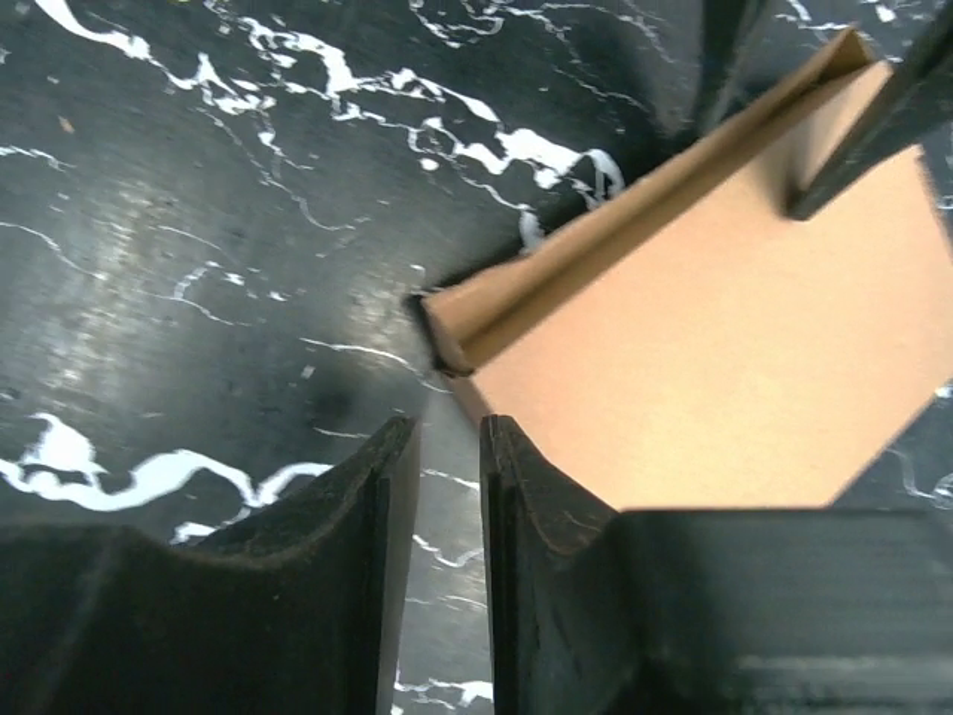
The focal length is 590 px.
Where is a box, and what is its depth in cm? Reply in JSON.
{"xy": [696, 349], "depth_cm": 19.7}
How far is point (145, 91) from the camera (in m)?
0.168
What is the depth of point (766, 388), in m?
0.209
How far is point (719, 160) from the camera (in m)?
0.213
